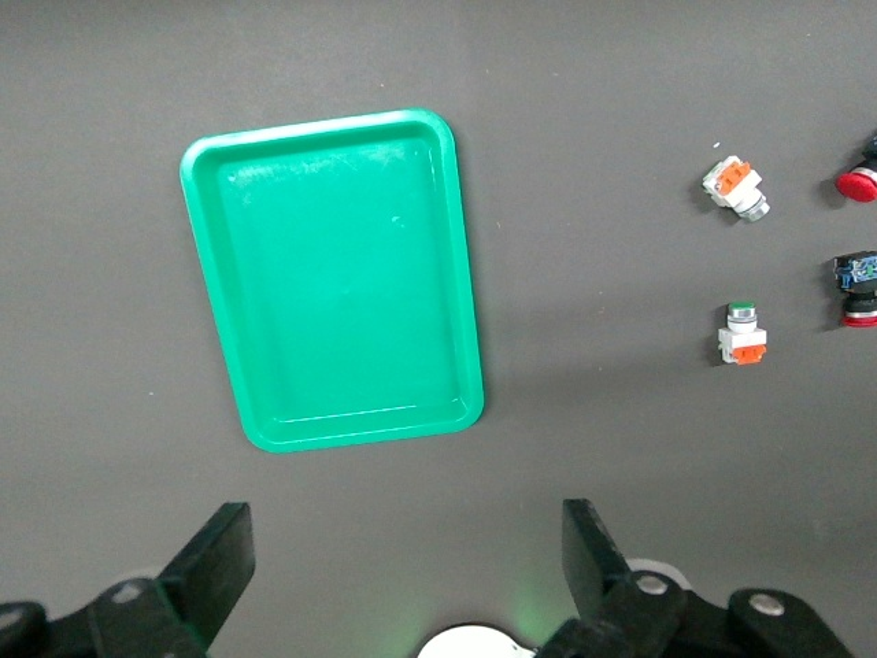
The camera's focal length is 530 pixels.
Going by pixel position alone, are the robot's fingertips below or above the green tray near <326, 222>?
The robot's fingertips appear below the green tray near <326, 222> in the shot.
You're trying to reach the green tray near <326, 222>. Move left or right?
Pretty sure it's left.
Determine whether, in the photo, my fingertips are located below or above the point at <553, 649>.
The fingertips appear above the point at <553, 649> in the photo.
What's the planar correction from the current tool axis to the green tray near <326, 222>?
It's 0.109 metres left and 0.143 metres up in the gripper's frame.
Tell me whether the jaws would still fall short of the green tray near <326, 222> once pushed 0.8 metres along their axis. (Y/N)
N
